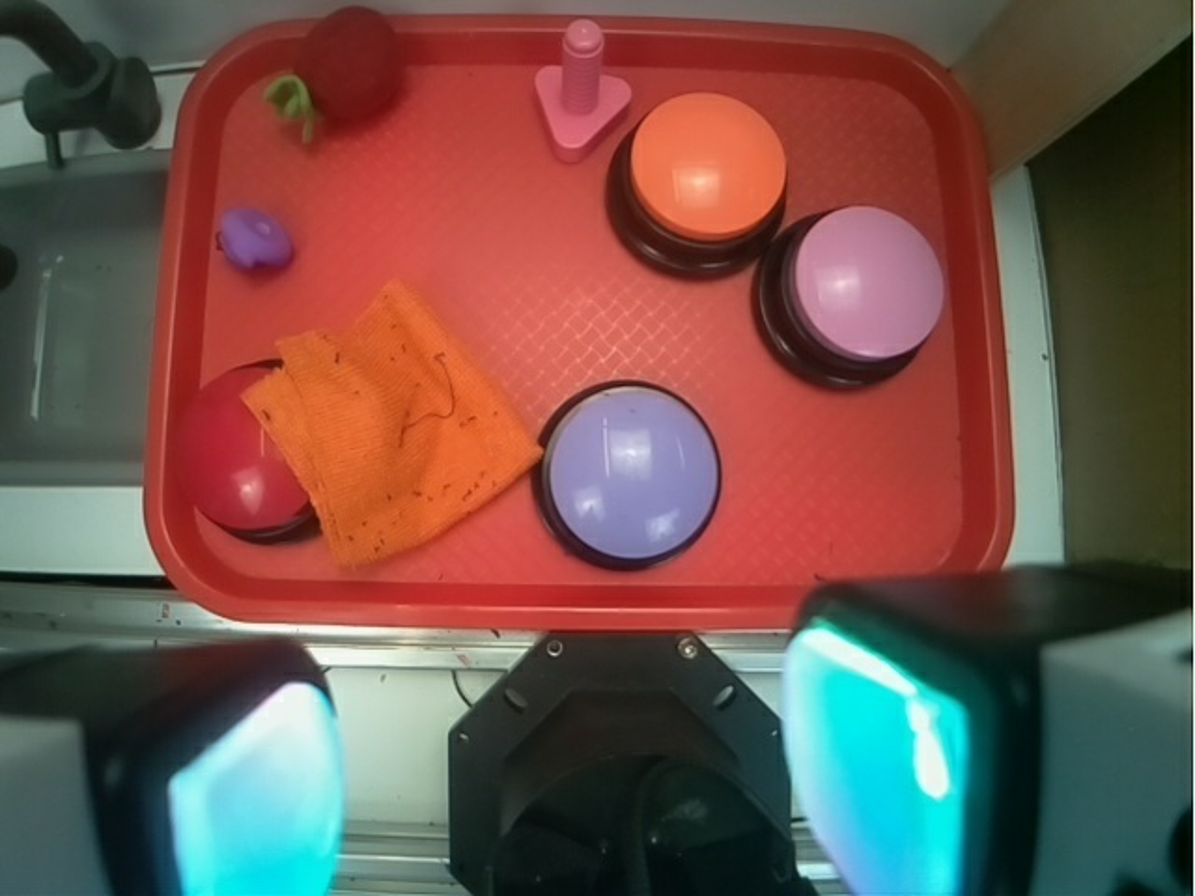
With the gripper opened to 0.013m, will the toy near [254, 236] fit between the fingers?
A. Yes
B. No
B.

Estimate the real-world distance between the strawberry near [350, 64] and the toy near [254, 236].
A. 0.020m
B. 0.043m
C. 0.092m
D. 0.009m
C.

